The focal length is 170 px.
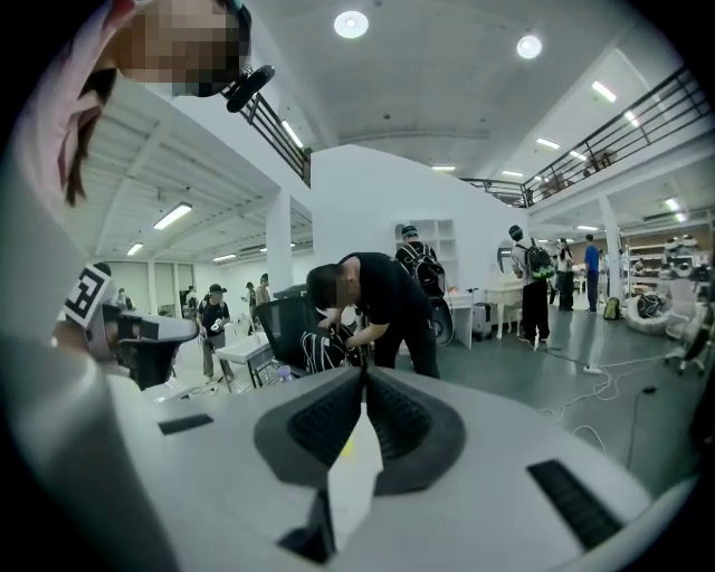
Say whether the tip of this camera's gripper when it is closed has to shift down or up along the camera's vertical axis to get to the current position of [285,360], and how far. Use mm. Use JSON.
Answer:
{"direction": "down", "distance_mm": 415}

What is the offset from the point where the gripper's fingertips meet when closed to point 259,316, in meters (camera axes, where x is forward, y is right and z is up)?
(0.810, -0.634, -0.151)

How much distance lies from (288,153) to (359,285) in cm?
293.0

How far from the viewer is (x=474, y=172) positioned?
4.749 m

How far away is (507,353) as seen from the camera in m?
1.656

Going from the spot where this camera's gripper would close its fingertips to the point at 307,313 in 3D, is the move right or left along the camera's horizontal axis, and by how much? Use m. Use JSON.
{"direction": "left", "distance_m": 0.444}

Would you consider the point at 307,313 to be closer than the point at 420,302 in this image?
No

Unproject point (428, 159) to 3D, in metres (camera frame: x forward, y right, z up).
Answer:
(5.076, 2.315, 4.526)

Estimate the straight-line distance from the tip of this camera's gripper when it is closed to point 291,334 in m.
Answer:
1.102

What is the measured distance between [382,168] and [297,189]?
1466 millimetres

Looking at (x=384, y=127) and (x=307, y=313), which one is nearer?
(x=307, y=313)

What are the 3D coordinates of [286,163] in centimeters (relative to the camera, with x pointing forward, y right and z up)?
(192.1, -108.8, 166.9)

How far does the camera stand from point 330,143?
4.015 m

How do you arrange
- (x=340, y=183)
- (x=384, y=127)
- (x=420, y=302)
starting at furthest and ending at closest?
1. (x=384, y=127)
2. (x=340, y=183)
3. (x=420, y=302)

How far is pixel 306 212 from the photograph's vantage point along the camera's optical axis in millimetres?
2762

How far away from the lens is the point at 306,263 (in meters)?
4.849

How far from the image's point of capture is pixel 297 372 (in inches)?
29.26

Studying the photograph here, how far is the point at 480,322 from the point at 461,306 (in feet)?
1.645

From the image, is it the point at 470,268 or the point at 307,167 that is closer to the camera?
the point at 470,268

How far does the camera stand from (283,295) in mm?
1414

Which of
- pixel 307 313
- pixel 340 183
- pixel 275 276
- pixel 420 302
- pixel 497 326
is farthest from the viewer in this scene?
pixel 340 183

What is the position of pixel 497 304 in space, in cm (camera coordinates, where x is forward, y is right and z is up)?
(209.3, 196.3, -31.1)

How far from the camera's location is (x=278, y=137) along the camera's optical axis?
6.358ft

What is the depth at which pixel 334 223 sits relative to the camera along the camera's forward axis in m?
2.699

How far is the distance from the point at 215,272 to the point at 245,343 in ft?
15.039

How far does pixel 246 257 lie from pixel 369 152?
4.287 meters

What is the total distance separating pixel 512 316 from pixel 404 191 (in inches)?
104.55
